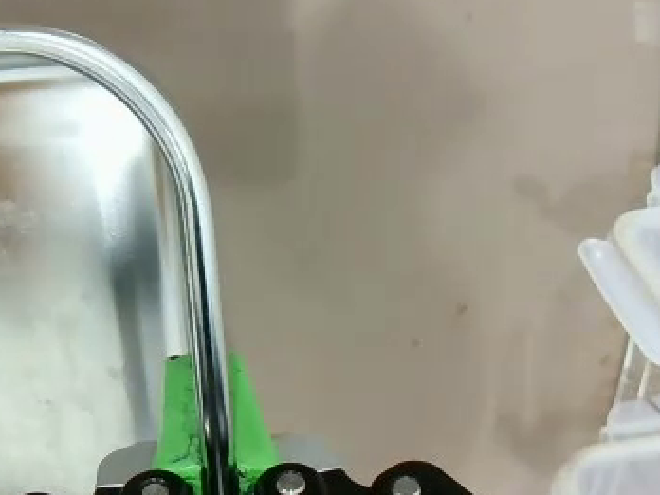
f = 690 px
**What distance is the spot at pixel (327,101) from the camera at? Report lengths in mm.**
269 mm.

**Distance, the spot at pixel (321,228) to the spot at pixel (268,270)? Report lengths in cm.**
2.8 cm.

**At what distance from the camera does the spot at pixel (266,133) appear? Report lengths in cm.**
27.1 cm.

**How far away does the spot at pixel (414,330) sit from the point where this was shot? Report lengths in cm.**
29.8 cm.

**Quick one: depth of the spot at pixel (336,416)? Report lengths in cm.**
30.6 cm.

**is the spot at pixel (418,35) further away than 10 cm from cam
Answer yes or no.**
Yes.

